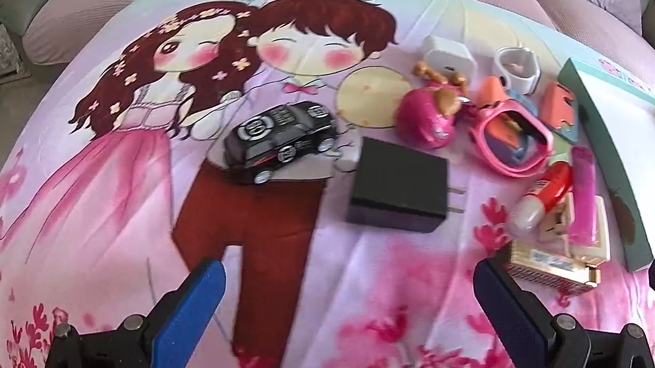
gripper opening for the black toy car	0.034 m.
the black toy car tip-to-tip length	0.071 m.
the round pink doll toy distance from lens	0.167 m.
real distance the black toy car @ (271, 140) to the pink floral cartoon blanket @ (350, 343)	0.116 m.
